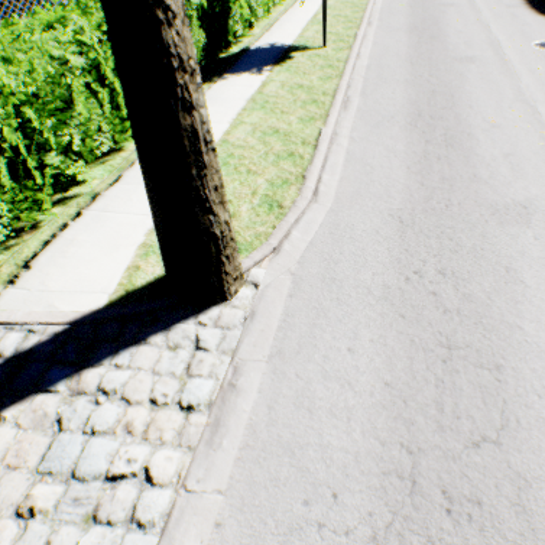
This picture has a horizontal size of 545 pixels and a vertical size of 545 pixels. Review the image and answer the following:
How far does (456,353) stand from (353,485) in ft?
5.82

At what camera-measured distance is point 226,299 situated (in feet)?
18.5

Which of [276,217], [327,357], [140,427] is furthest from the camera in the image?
[276,217]

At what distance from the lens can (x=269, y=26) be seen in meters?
15.9

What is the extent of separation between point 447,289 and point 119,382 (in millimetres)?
3768

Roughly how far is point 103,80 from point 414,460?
8.24m

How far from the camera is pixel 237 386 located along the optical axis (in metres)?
4.71

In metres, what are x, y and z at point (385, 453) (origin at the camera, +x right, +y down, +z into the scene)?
(1.00, 1.56, 4.02)

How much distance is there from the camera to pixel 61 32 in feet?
24.6

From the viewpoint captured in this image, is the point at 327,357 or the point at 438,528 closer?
the point at 438,528

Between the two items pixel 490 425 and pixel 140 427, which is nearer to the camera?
pixel 490 425

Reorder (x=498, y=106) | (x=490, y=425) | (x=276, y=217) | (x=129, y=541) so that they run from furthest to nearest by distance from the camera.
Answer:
(x=498, y=106), (x=276, y=217), (x=490, y=425), (x=129, y=541)

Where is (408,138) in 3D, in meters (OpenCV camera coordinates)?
(2.71, -2.67, 8.75)

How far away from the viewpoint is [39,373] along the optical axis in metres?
5.06

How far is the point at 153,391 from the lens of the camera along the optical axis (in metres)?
4.76

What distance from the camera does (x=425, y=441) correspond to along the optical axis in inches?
160

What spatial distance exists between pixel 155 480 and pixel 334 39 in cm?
1399

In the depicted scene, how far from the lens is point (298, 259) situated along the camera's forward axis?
6137mm

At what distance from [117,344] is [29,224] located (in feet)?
9.12

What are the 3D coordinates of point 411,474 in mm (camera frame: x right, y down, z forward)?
(1177, 1687, 3855)

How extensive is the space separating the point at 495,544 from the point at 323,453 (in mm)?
1475

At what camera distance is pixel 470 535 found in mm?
3460

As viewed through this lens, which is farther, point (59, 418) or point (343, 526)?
point (59, 418)
